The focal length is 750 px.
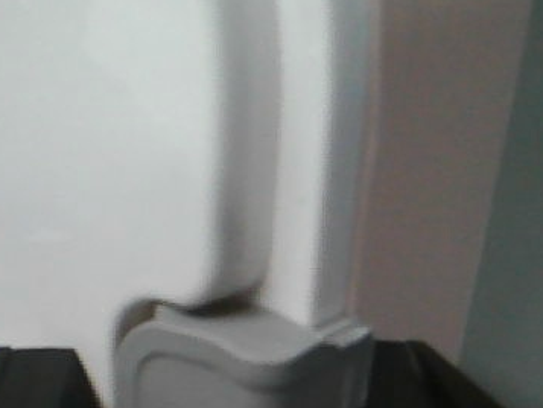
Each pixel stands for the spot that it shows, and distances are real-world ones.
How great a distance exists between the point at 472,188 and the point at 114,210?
5.2cm

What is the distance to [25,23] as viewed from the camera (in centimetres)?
9.3

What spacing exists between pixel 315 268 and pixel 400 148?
0.061ft

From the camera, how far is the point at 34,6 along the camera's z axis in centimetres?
9.1

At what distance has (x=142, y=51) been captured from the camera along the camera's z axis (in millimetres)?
85

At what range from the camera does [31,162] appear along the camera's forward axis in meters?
0.103

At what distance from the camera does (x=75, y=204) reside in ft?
0.334

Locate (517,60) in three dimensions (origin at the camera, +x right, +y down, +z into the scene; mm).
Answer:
(33, -20, 108)

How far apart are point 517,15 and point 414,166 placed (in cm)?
2.4

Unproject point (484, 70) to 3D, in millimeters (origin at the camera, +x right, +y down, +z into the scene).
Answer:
(28, -17, 103)

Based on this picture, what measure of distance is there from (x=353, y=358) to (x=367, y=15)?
4.1 centimetres

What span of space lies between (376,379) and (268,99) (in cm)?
3.9

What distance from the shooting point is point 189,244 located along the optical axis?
9.1cm

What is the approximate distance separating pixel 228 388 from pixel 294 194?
0.078 ft

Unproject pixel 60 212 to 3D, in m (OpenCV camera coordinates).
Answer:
(-0.029, 0.001, 0.104)

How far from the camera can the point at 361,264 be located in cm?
9.8

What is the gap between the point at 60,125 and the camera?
0.316 feet

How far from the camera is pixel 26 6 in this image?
0.091m

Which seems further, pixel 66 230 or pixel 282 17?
pixel 66 230
